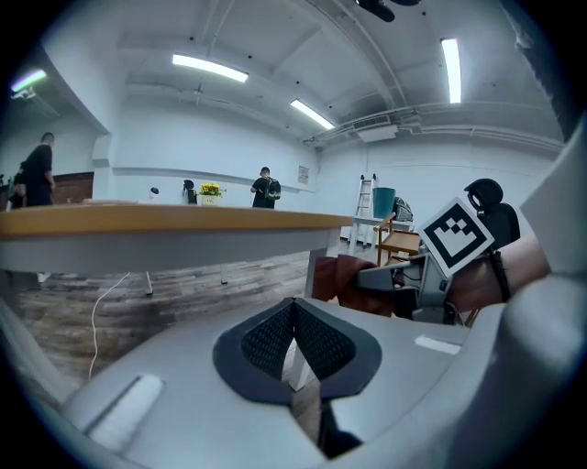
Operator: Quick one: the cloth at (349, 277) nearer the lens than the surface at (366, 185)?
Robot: yep
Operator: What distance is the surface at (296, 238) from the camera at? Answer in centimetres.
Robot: 23.5
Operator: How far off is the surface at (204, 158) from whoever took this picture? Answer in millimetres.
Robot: 2521
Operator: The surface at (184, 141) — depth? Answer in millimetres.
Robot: 2152
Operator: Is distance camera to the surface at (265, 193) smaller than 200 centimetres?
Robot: nope
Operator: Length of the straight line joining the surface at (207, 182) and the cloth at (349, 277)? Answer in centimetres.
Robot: 345.9
